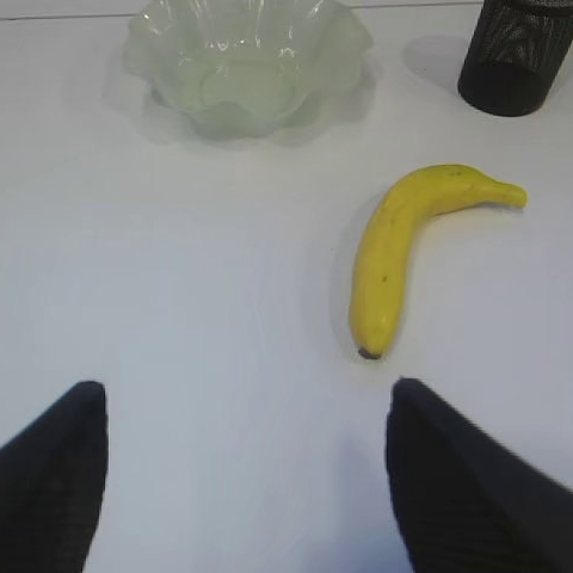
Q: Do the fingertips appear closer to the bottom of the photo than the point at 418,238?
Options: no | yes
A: yes
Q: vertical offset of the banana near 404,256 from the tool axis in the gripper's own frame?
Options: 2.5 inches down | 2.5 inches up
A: 2.5 inches down
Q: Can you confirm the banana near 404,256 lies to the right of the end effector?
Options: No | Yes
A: Yes
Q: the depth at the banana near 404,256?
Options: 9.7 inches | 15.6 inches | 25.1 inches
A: 15.6 inches
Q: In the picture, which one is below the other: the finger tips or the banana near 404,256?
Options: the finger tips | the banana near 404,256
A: the finger tips
